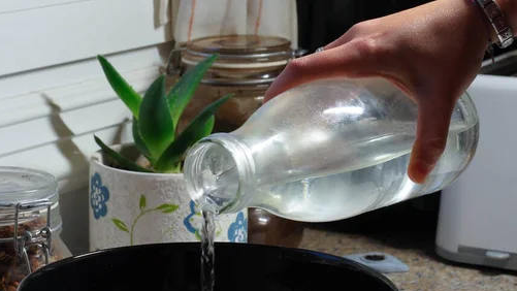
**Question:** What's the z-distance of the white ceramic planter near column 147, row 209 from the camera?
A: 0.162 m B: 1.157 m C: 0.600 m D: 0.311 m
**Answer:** B: 1.157 m

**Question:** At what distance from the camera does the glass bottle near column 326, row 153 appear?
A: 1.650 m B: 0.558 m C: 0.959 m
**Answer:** C: 0.959 m

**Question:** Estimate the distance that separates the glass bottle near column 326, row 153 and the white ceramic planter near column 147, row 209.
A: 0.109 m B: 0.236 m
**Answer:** B: 0.236 m

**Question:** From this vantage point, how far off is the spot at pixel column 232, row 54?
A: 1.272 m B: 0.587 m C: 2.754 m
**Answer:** A: 1.272 m

